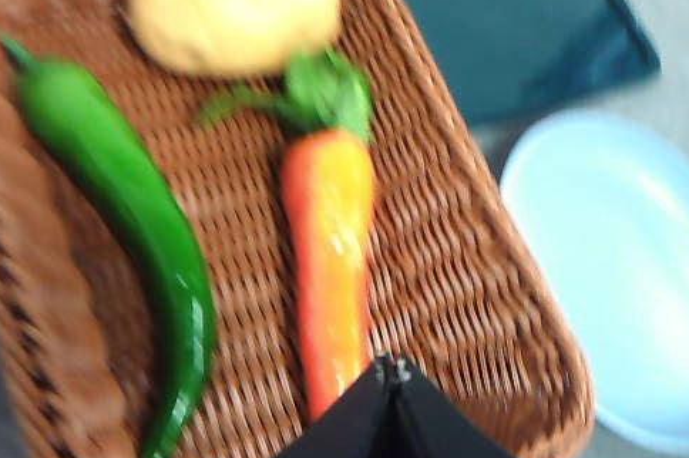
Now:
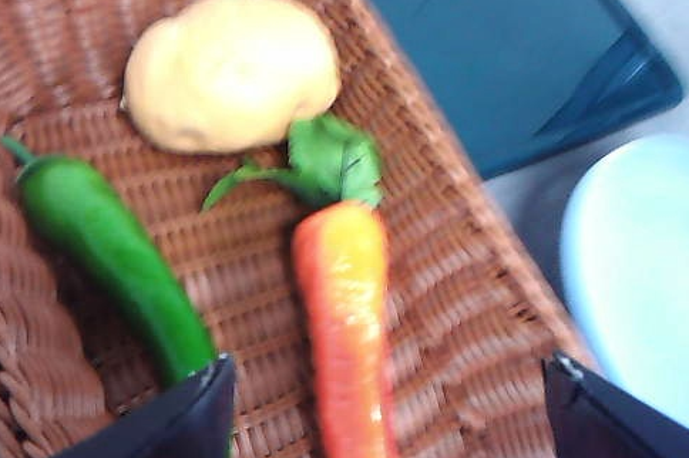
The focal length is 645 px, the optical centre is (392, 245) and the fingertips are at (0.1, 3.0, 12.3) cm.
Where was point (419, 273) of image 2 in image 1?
[402, 211]
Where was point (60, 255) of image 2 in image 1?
[55, 158]
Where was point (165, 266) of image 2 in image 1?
[161, 178]
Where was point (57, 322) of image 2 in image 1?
[49, 221]
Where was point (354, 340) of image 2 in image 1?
[338, 265]
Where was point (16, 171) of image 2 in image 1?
[13, 71]
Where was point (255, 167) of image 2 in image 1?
[252, 92]
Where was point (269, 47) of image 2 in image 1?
out of view
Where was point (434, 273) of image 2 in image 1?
[417, 212]
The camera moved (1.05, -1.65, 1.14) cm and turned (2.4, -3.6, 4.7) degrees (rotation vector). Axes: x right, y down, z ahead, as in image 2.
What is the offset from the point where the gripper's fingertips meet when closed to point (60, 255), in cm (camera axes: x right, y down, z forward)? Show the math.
Same point in image 1: (55, 158)
Lens distortion: small
Corrected for the turn = (55, 158) rotated by (-2.4, 3.6, -4.7) degrees = (102, 213)
Shift in x = 102 − 60 = 42 px
Pixels from centre = 102 − 392 = -290 px
Depth = (focal length × move right − pixels from centre × move ahead) ÷ shift = (645 × 1.05 − (-290) × 1.14) ÷ 42 = (677.25 − (-330.6)) ÷ 42 = 1007.85 ÷ 42 = 24.0 cm
Right of the camera = (x − centre x) × depth ÷ focal length = (60 − 392) × 24.0 ÷ 645 = -12.4 cm
Down from the camera = (y − centre y) × depth ÷ focal length = (255 − 245) × 24.0 ÷ 645 = 0.4 cm
Offset = (right, down, depth) − fingertips = (-12.4, 0.4, 24.0) − (0.1, 3.0, 12.3) = (-12.5, -2.6, 11.7) cm
Between the fingers? no
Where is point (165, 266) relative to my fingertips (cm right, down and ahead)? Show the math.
Same point in image 1: (161, 178)
Lens distortion: small
Corrected for the turn = (161, 178) rotated by (-2.4, 3.6, -4.7) degrees = (203, 223)
Shift in y = 223 − 266 = -43 px
Pixels from centre = 223 − 245 = -22 px
Depth = (focal length × move down − pixels from centre × move ahead) ÷ shift = (645 × (-1.65) − (-22) × 1.14) ÷ (-43) = (-1064.25 − (-25.08)) ÷ (-43) = -1039.17 ÷ (-43) = 24.2 cm
Right of the camera = (x − centre x) × depth ÷ focal length = (165 − 392) × 24.2 ÷ 645 = -8.5 cm
Down from the camera = (y − centre y) × depth ÷ focal length = (266 − 245) × 24.2 ÷ 645 = 0.8 cm
Offset = (right, down, depth) − fingertips = (-8.5, 0.8, 24.2) − (0.1, 3.0, 12.3) = (-8.6, -2.2, 11.9) cm
Between the fingers? no
